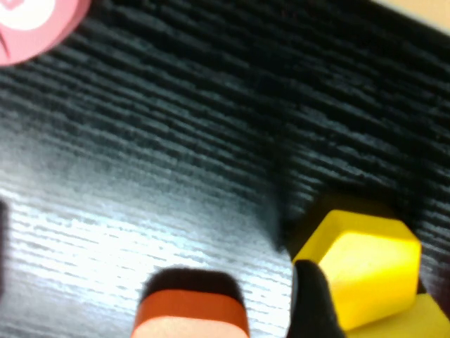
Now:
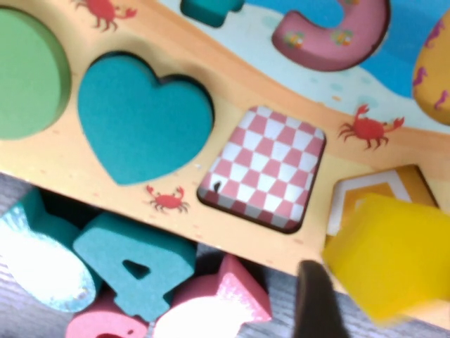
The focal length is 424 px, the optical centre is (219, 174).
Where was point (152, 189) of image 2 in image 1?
out of view
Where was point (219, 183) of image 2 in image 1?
out of view
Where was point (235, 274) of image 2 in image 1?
out of view
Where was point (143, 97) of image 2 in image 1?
out of view
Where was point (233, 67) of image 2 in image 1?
out of view
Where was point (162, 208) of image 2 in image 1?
out of view
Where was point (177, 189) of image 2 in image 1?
out of view
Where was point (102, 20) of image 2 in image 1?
out of view
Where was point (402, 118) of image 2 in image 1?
out of view
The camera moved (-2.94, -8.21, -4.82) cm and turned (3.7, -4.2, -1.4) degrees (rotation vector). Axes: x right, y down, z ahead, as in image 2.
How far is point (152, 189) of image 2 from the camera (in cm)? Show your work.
Same point in image 1: out of view, so can't triangulate
Estimated depth ~ 12.9 cm
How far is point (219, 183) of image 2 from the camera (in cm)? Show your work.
Same point in image 1: out of view, so can't triangulate
Estimated depth ~ 13.2 cm
